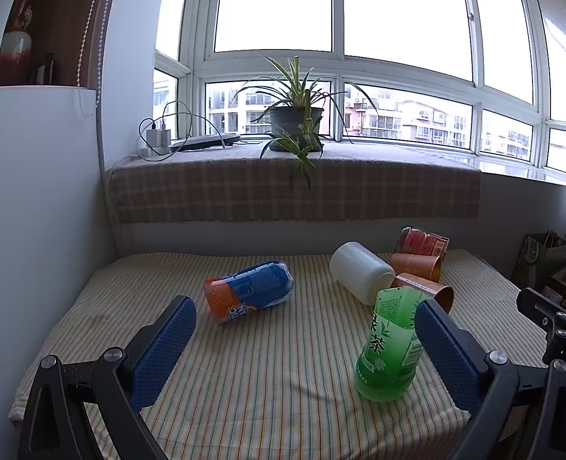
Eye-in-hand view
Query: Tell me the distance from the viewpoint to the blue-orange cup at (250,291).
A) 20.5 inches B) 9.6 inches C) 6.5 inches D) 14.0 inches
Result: D
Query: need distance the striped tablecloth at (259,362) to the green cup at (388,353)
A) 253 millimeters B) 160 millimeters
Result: B
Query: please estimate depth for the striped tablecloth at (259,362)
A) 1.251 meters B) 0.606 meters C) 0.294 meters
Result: C
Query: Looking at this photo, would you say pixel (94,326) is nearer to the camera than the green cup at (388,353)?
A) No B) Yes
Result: A
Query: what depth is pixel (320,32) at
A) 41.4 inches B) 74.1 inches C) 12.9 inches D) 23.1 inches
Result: A
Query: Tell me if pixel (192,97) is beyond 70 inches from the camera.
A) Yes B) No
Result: B
